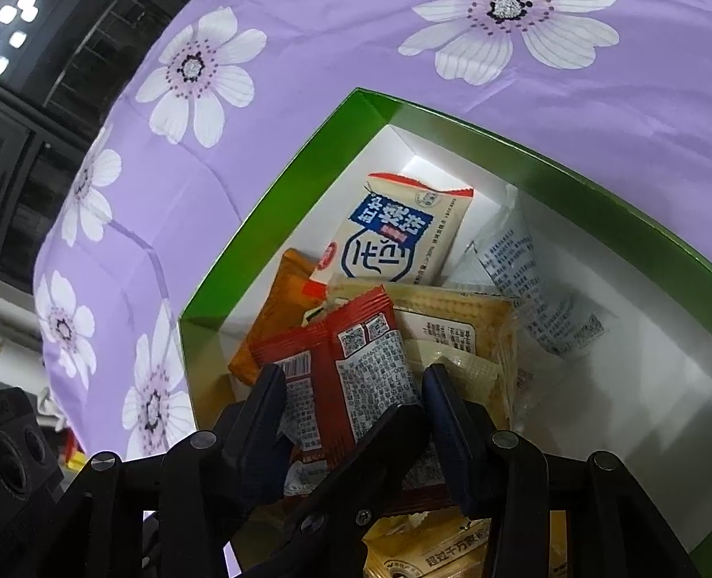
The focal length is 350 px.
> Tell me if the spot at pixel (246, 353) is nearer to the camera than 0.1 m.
No.
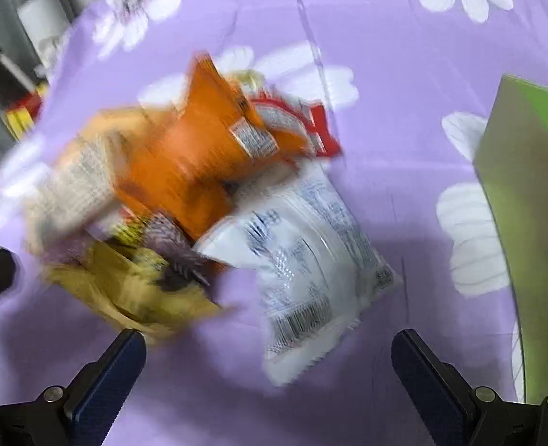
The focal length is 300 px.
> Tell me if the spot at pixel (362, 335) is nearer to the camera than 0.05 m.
No.
